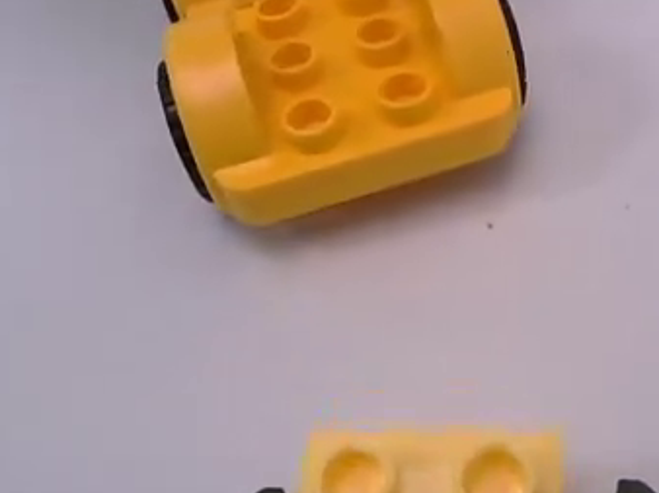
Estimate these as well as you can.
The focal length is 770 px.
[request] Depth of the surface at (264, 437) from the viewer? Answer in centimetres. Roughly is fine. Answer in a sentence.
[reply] The distance between the lens and the surface at (264, 437) is 12cm.
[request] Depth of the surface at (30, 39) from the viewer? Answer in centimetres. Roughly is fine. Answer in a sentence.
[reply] The distance between the lens and the surface at (30, 39) is 20cm.
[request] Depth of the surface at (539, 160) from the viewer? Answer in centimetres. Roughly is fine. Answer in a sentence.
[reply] The distance between the lens and the surface at (539, 160) is 14cm.
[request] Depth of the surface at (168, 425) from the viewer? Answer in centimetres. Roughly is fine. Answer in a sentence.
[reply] The distance between the lens and the surface at (168, 425) is 12cm.
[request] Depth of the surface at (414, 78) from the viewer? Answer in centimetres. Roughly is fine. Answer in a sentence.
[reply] The distance between the lens and the surface at (414, 78) is 13cm.
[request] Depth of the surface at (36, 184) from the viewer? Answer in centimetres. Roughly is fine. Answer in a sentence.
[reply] The distance between the lens and the surface at (36, 184) is 17cm.
